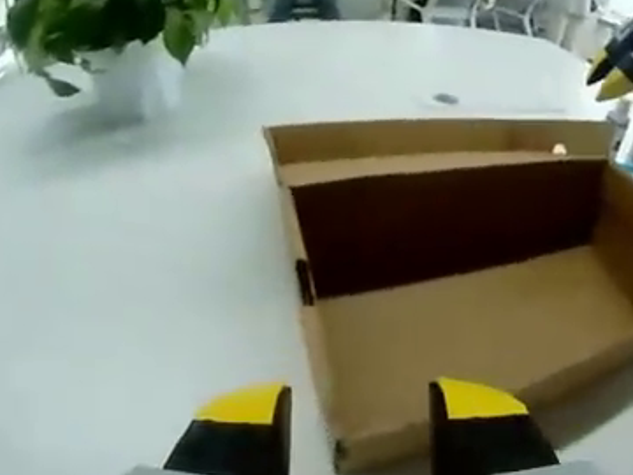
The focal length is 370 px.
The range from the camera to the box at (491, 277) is 28 cm.
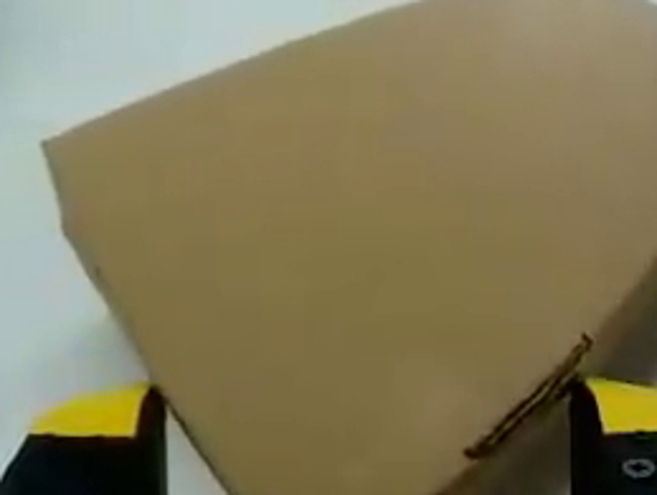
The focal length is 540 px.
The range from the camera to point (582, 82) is 18 cm.
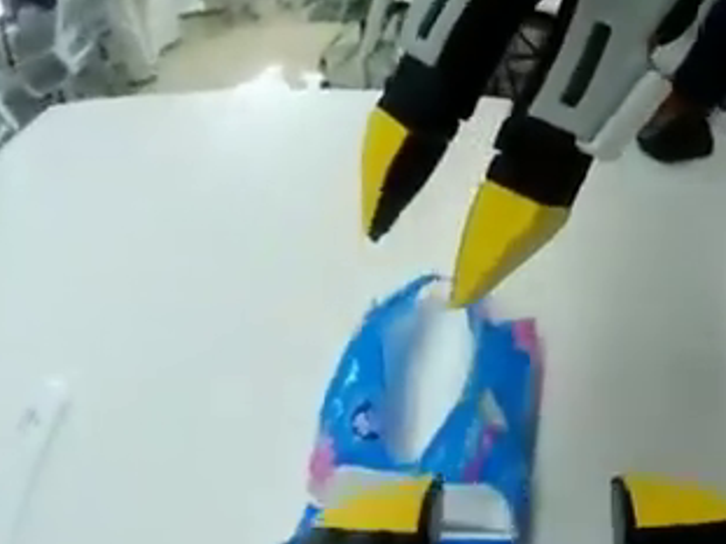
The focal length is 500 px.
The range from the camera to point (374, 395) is 22 cm.
